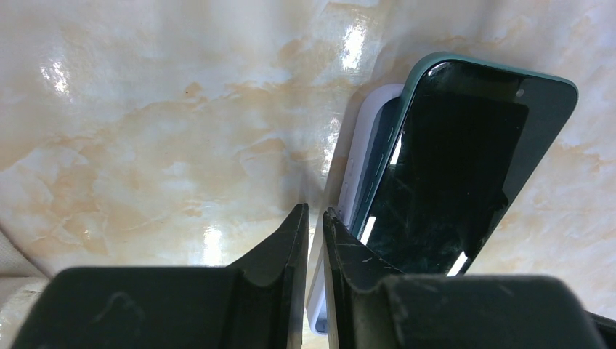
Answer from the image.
Q1. Pick the farther one: the surface at (206, 238) or the surface at (341, 262). Reply in plain English.
A1. Comparing the surface at (341, 262) and the surface at (206, 238), the more distant object is the surface at (206, 238).

Q2. whats closer to the camera the surface at (9, 119) or the surface at (599, 179)
Reply in plain English.
A2. Of the surface at (9, 119) and the surface at (599, 179), the one in front from the camera's view is the surface at (9, 119).

Q3. From this vantage point, how far off is the surface at (317, 263)? Reply in plain English.
A3. The camera sees the surface at (317, 263) at a depth of 17.3 cm.

Q4. Let me know the depth of the surface at (390, 242). Reply in plain English.
A4. Seen from the camera, the surface at (390, 242) lies at a depth of 15.2 cm.

Q5. Determine whether the surface at (553, 215) is located at a distance greater than 30 cm from the camera.
A5. No.

Q6. distance the surface at (317, 263) and the surface at (390, 242)
Reply in plain English.
A6. From the surface at (317, 263) to the surface at (390, 242) it is 4.4 cm.

